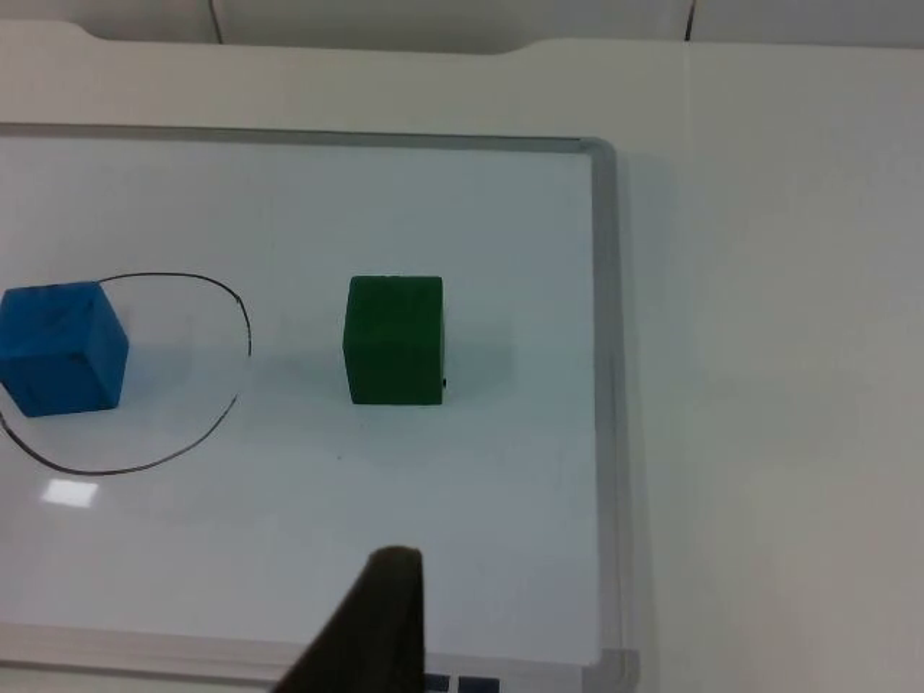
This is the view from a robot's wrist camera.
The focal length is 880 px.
Sorting the green cube at (393, 331) and the blue cube at (62, 335) by pixel x in descending order, which comes first, the blue cube at (62, 335) or the green cube at (393, 331)? Format: JSON
Answer: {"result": "the green cube"}
To get the blue cube at (62, 335) sliding away from the green cube at (393, 331), which side of it do I hit, right or left, camera view? Format: JSON
Answer: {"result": "right"}
